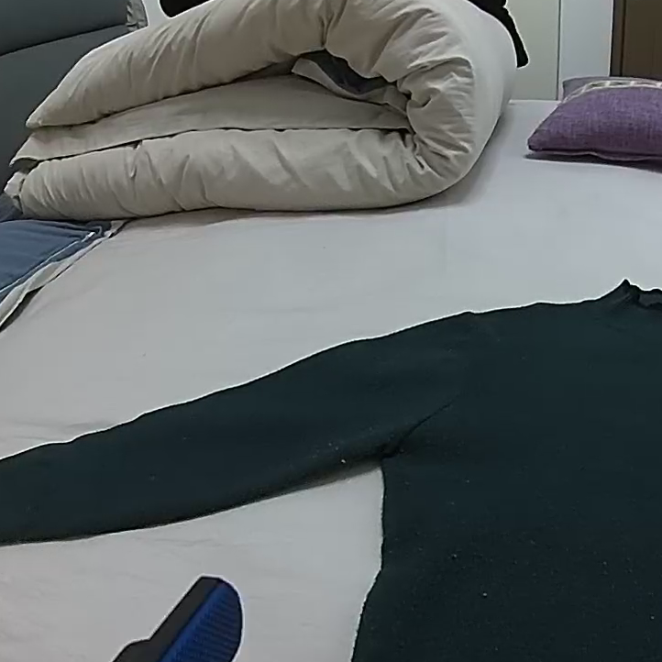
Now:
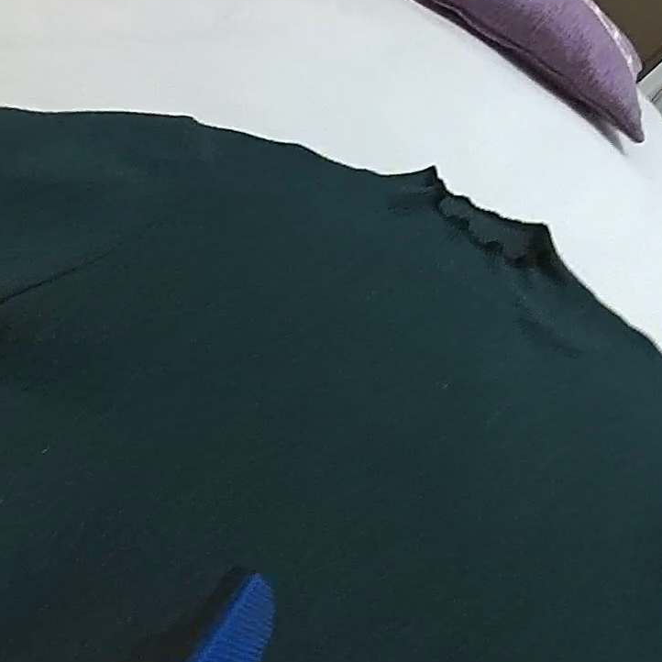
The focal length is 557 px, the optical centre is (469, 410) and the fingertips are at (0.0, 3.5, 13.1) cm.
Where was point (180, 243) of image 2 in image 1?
[496, 379]
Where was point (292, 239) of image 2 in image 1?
[557, 357]
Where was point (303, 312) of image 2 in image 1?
[578, 392]
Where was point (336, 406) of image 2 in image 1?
[611, 432]
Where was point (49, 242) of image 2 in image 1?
[423, 399]
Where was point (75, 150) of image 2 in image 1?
[410, 351]
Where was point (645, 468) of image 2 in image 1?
out of view
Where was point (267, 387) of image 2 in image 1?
[570, 434]
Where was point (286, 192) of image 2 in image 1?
[541, 333]
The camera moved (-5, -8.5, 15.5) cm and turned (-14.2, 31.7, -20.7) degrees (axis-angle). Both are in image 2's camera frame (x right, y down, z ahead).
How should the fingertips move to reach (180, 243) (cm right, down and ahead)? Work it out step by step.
In image 1: (496, 379)
Lens distortion: too large to triangulate
Estimated depth ≈ 20.9 cm
Right of the camera ≈ -12.5 cm
Down from the camera ≈ -7.2 cm
From the fingertips = (right, down, depth) - fingertips = (-12.5, -7.2, 20.9) - (0.0, 3.5, 13.1) = (-12.5, -10.7, 7.8) cm
Would the fingertips close on that exact spot? no
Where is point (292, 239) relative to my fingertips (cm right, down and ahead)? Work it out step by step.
In image 1: (557, 357)
Lens distortion: too large to triangulate
Estimated depth ≈ 25.2 cm
Right of the camera ≈ -8.6 cm
Down from the camera ≈ -8.3 cm
From the fingertips = (right, down, depth) - fingertips = (-8.6, -8.3, 25.2) - (0.0, 3.5, 13.1) = (-8.6, -11.8, 12.1) cm
Would the fingertips close on that exact spot? no
